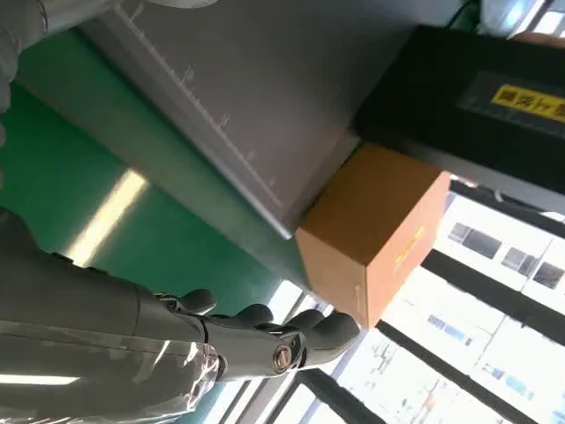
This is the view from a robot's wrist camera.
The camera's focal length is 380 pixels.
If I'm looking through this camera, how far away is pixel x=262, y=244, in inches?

Close to 18.4 in.

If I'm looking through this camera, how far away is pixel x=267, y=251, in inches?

Close to 19.3 in.

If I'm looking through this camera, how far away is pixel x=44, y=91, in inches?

Close to 8.2 in.

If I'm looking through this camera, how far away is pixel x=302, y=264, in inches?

Close to 21.4 in.

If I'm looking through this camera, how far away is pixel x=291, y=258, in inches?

Close to 20.5 in.

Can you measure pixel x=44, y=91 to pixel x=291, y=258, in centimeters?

Looks like 37.0 cm.

